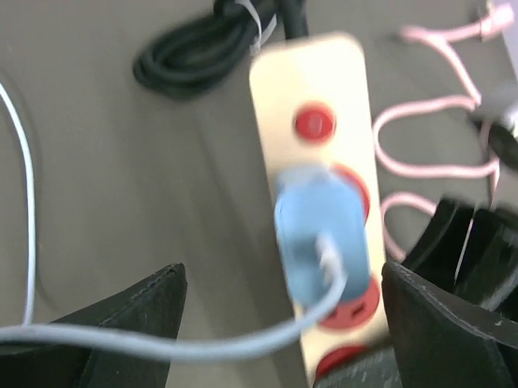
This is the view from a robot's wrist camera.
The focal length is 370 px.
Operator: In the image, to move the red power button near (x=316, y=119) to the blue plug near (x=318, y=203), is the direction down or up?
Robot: Down
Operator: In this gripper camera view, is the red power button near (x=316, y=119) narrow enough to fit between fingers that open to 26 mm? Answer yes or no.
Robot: Yes
